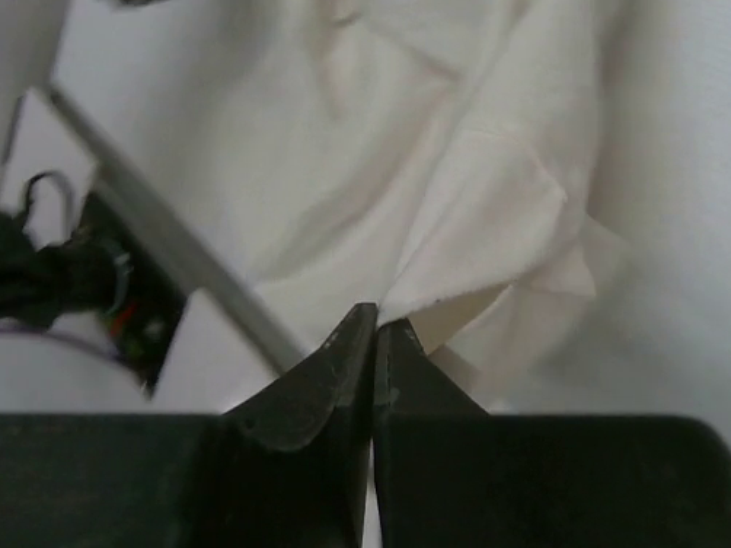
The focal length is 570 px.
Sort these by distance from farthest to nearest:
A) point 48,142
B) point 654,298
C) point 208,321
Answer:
point 48,142
point 208,321
point 654,298

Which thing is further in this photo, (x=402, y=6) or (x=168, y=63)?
(x=168, y=63)

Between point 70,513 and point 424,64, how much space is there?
30.8 cm

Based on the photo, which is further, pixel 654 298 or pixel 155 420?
pixel 654 298

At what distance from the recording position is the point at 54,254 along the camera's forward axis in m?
0.490

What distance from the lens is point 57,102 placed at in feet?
2.091

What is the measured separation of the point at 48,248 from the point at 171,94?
16.4 cm

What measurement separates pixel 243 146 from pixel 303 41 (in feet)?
0.297

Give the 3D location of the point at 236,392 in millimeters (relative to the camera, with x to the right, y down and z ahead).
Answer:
(-94, 87, 429)

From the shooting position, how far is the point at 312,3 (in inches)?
14.26

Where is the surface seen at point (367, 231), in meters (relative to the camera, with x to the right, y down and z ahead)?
(0.002, -0.026, 0.340)

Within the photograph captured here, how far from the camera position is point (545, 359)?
0.897ft

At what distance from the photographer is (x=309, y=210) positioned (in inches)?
14.57

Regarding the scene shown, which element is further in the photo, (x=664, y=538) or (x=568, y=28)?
(x=568, y=28)

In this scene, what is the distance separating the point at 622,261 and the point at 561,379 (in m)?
0.064

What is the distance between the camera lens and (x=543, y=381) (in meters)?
0.274

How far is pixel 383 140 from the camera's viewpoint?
0.324m

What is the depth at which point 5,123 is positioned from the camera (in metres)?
0.705

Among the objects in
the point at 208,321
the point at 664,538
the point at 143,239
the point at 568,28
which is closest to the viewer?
the point at 664,538

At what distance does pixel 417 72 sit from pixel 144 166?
11.95 inches

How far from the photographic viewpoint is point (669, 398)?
23.7cm

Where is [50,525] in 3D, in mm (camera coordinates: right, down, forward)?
(-17, 13, 32)

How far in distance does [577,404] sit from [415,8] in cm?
22.4
